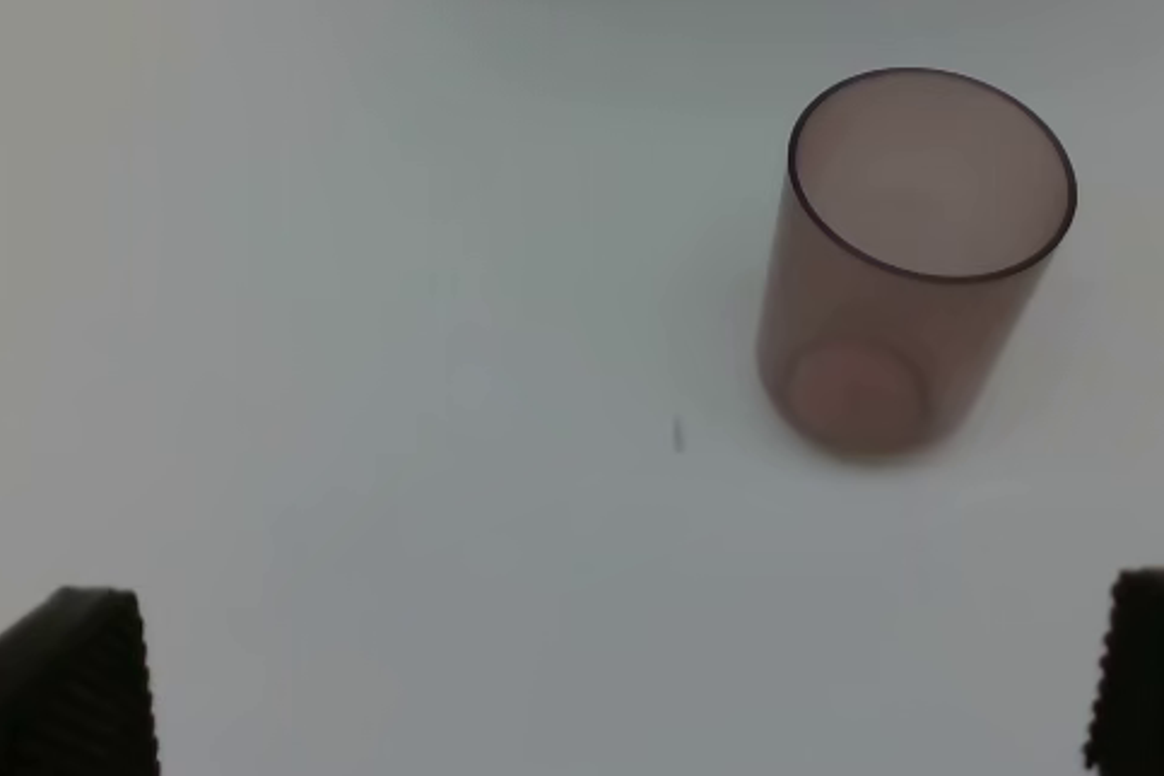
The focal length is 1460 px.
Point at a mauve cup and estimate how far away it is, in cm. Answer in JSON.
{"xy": [926, 210], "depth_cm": 39.5}
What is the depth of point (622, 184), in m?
0.471
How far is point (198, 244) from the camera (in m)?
0.448
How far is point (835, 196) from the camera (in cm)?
39.3
